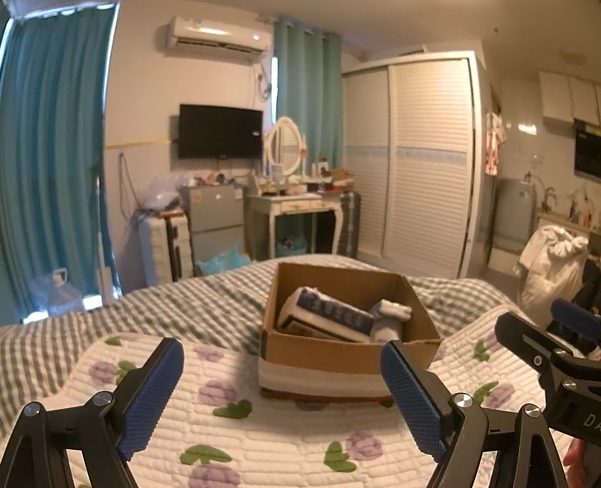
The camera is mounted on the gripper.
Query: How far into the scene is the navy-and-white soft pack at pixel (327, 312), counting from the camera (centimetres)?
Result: Approximately 34.9 cm.
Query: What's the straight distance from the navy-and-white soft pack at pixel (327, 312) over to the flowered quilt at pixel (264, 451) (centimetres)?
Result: Approximately 18.9 cm.
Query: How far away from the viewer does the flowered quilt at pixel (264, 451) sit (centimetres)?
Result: Approximately 23.0 cm.
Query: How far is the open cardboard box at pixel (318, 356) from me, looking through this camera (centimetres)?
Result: Approximately 27.8 cm.
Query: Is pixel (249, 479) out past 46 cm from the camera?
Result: No.
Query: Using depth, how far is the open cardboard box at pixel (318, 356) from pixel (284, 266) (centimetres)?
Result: Approximately 19.1 cm.
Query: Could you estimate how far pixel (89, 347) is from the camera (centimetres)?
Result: Approximately 30.0 cm.
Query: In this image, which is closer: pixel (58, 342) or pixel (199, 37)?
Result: Pixel (58, 342).
